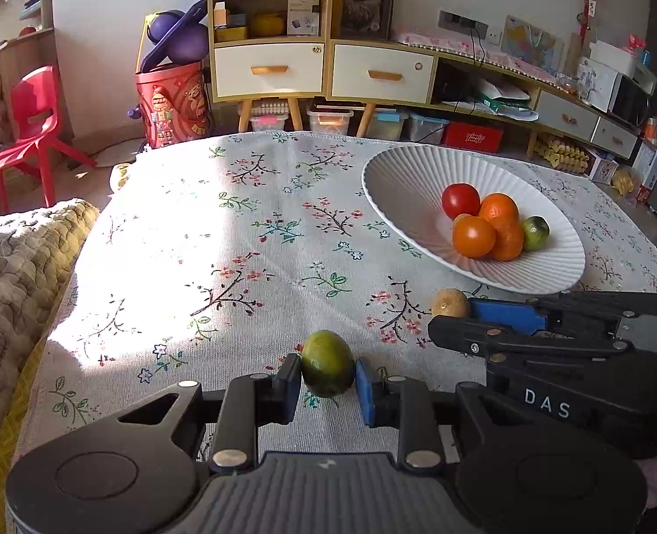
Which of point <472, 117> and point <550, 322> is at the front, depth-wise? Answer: The nearer one is point <550, 322>.
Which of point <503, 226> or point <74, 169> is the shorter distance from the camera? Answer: The closer one is point <503, 226>.
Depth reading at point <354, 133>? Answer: Looks like 120.8 centimetres.
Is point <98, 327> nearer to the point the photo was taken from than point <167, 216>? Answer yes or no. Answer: Yes.
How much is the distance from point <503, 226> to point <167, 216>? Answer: Looks like 28.4 centimetres.
